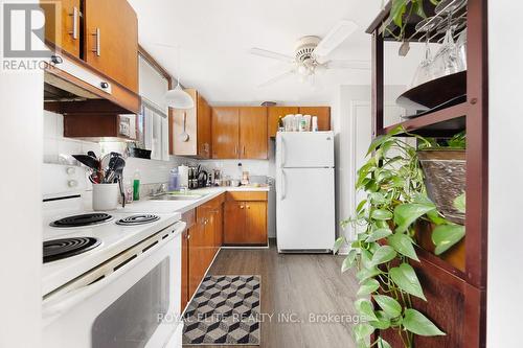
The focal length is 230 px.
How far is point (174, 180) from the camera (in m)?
2.82
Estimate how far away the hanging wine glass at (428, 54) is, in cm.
64.1
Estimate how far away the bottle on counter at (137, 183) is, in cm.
198.5
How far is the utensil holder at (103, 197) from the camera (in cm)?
141.5
